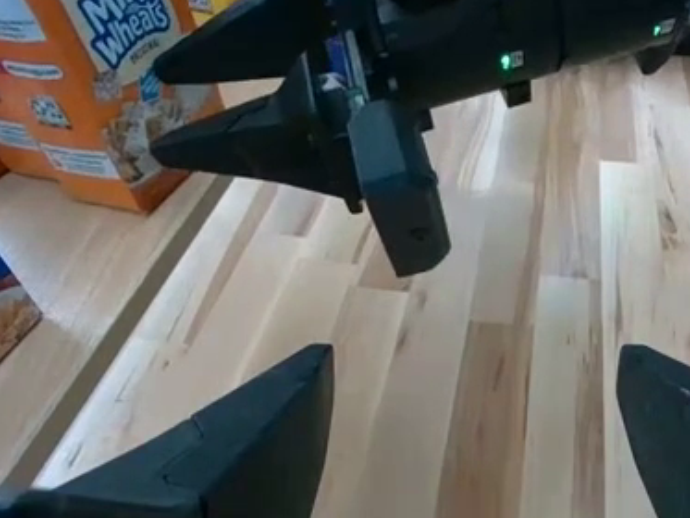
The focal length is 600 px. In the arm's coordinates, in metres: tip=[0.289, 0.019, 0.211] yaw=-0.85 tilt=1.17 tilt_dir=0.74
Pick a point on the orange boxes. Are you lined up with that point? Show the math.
Orange boxes: pixel (74, 60)
Spot straight below the gripper: below the image
Offset right in the image ≈ -0.137 m
Offset up in the image ≈ 0.139 m
Image right, in the arm's axes = (cos(yaw), sin(yaw)) = (cos(-0.85), sin(-0.85)) = (0.660, -0.751)
Image up, in the arm's axes = (-sin(yaw), cos(yaw)) = (0.751, 0.660)
Move = offset right × image right + offset up × image up = -0.137 × (0.660, -0.751) + 0.139 × (0.751, 0.660) = (0.014, 0.195) m
Goal = tip + move = (0.289, 0.019) + (0.014, 0.195) = (0.303, 0.214) m
Length of the move = √(0.014² + 0.195²) = 0.196 m
Lined up (within 0.02 m)? 0.196 ≥ 0.02, so no
